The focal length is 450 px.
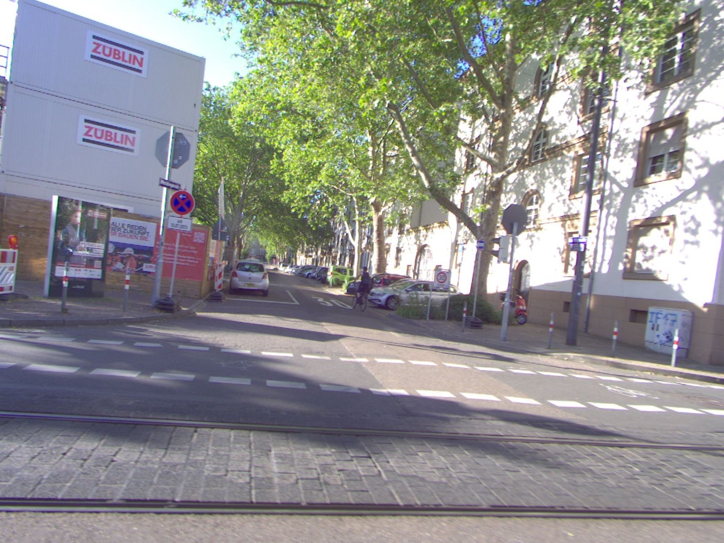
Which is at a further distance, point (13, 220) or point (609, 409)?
point (13, 220)

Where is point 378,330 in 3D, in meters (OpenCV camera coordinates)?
(0.46, 1.60, 12.60)

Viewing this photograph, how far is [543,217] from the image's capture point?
21.3 m

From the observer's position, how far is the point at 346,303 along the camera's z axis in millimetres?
21802

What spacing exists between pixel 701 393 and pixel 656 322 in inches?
237

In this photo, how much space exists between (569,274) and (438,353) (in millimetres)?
11528

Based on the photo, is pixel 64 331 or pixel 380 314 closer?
pixel 64 331

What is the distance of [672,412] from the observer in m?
7.01

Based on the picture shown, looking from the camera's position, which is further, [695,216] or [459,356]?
[695,216]

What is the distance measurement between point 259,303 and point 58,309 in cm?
777

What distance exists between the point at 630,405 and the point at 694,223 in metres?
9.66

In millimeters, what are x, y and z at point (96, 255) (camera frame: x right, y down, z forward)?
(-6855, -382, 11190)

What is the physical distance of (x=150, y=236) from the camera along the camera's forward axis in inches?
588

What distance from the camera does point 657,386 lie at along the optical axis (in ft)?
30.2

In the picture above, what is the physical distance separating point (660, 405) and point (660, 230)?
33.5ft

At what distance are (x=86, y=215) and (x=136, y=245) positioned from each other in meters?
4.01

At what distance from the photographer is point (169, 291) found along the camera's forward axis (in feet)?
49.6

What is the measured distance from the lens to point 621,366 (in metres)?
11.4

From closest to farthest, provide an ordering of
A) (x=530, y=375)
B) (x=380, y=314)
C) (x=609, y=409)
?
(x=609, y=409), (x=530, y=375), (x=380, y=314)

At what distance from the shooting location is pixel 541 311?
2063 cm

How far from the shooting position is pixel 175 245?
49.9 ft

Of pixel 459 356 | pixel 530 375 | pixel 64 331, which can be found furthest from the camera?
pixel 459 356

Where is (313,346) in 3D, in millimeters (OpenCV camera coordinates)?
(-986, 1451, 8921)
